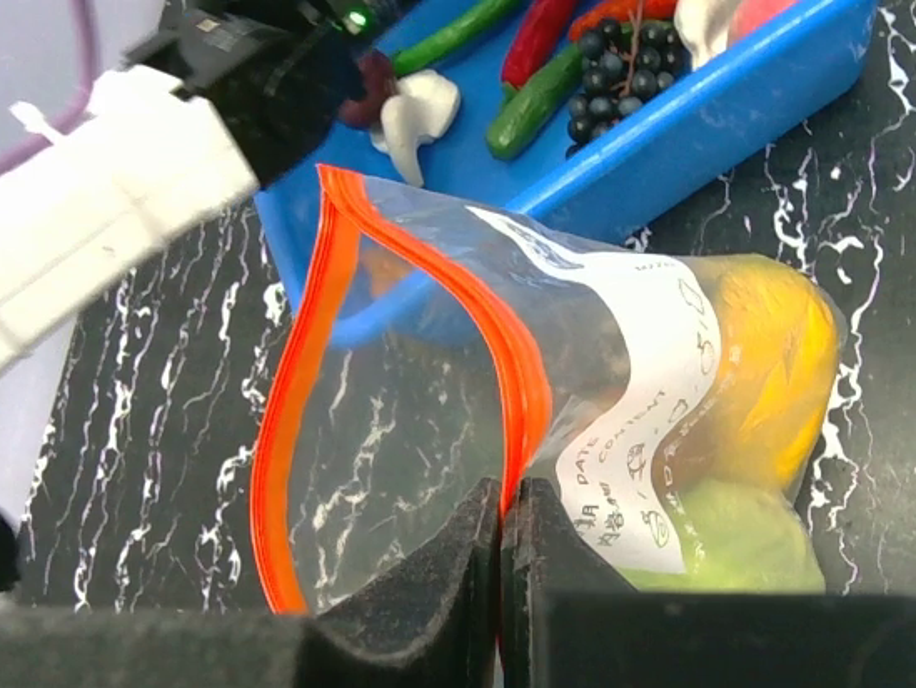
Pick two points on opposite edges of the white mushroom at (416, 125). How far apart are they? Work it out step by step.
Physical span ≈ 4.6 cm
Edges: (382, 109), (439, 136)
Span in the image = √((439 − 382)² + (136 − 109)²) = 63 px
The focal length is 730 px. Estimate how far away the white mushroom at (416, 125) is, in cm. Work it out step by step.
Depth = focal length × physical span / span in the image = 730 × 4.6 / 63 = 53.3 cm
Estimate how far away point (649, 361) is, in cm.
18.5
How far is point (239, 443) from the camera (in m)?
0.59
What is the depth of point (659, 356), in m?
0.19
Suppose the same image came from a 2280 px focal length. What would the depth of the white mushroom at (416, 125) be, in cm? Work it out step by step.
Depth = focal length × physical span / span in the image = 2280 × 4.6 / 63 = 166.5 cm
